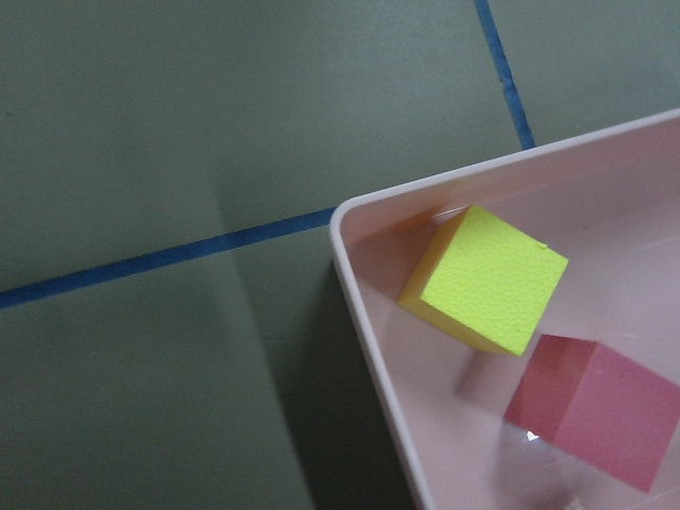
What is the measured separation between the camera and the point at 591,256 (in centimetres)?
33.9

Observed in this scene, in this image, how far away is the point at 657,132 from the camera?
0.27m

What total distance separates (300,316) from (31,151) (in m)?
0.20

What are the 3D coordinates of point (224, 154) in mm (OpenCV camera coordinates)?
(-75, -67, 319)

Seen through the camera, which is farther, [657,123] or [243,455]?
[243,455]

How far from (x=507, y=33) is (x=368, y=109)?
4.64 inches

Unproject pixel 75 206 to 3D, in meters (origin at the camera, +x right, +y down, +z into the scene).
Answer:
(-0.163, -0.032, 0.305)

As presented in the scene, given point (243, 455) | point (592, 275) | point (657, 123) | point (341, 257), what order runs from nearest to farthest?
point (341, 257)
point (657, 123)
point (243, 455)
point (592, 275)

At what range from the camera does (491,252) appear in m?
0.27

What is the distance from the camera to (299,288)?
0.32 meters

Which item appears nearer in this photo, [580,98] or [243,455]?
[243,455]

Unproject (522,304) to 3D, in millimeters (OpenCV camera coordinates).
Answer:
(98, 25, 267)

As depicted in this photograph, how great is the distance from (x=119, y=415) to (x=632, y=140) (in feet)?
1.11

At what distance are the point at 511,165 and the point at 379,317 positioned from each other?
5.04 inches

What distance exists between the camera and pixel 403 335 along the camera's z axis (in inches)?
12.53

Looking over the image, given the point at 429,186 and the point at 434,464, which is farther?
the point at 434,464

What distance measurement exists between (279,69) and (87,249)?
6.62 inches

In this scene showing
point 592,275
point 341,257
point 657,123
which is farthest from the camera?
point 592,275

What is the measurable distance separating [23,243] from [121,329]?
0.259 ft

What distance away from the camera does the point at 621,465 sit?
10.40 inches

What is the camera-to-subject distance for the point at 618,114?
35.4cm

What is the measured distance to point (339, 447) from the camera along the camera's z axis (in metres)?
0.31

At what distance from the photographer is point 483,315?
0.865ft
